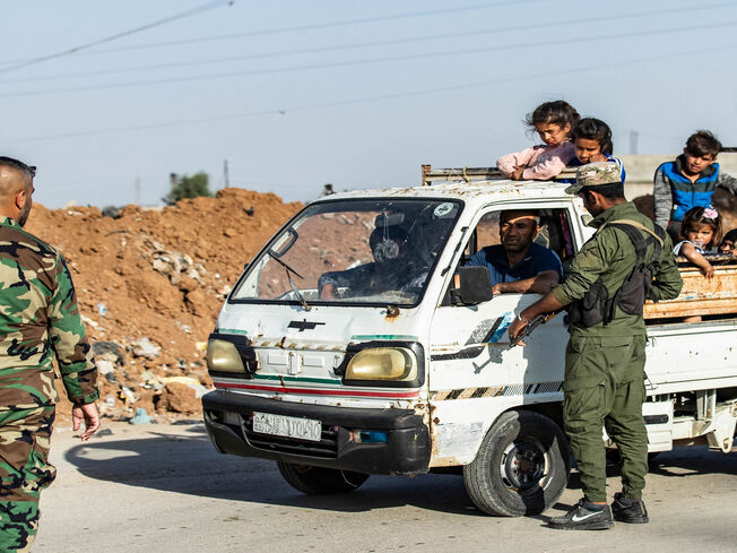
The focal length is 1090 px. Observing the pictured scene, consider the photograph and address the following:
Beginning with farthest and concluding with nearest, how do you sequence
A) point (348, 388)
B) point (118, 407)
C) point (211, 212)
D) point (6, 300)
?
point (211, 212)
point (118, 407)
point (348, 388)
point (6, 300)

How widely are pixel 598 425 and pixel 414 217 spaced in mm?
1626

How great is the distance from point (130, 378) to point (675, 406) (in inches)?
267

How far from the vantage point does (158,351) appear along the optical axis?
13.2 m

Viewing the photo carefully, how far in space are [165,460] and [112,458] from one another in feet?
1.46

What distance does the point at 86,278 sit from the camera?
1459cm

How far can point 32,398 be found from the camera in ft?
14.0

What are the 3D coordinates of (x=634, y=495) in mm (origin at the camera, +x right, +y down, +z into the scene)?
(1541, 1270, 6294)

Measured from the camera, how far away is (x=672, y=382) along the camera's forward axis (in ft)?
22.4

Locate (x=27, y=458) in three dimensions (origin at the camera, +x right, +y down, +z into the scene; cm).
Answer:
(-135, 72, 429)

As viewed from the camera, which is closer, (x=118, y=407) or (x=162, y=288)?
(x=118, y=407)

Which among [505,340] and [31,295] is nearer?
[31,295]

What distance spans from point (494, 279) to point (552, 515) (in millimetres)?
1445

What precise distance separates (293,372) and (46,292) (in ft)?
6.69

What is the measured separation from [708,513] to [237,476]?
3280 mm

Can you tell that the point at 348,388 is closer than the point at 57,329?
No

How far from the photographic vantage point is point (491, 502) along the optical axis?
6.14 meters

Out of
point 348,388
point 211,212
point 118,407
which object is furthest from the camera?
point 211,212

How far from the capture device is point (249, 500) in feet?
23.1

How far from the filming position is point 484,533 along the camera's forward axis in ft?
19.7

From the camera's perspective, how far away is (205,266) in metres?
16.6

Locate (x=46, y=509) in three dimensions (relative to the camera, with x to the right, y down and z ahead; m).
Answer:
(-2.00, 1.45, 6.75)

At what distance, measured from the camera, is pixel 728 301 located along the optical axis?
7.28m
